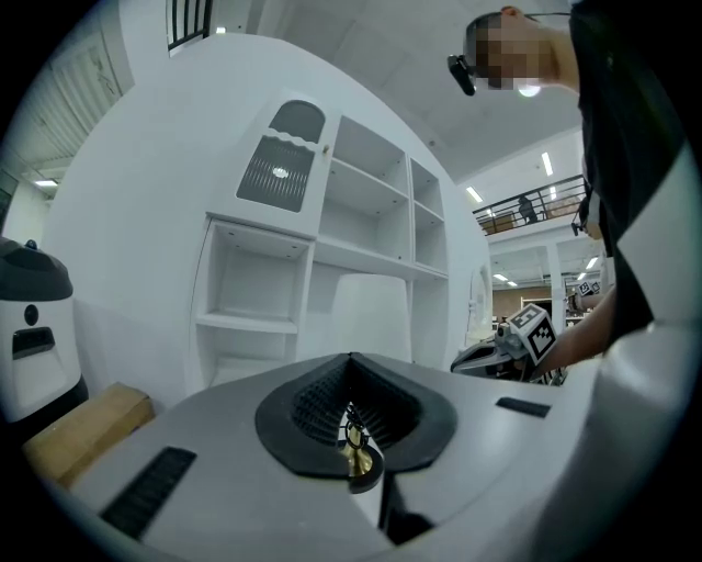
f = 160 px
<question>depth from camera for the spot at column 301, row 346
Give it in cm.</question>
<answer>Somewhere near 41.7 cm.</answer>
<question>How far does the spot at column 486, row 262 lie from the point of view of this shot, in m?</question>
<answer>It's 1.616 m away.</answer>
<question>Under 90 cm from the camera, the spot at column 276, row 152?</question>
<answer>Yes</answer>
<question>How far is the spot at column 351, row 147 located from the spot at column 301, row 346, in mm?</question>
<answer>Estimated: 918 mm.</answer>
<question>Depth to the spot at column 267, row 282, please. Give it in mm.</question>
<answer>Maybe 595 mm.</answer>
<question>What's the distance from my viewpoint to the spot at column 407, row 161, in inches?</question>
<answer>28.8 in from the camera.</answer>
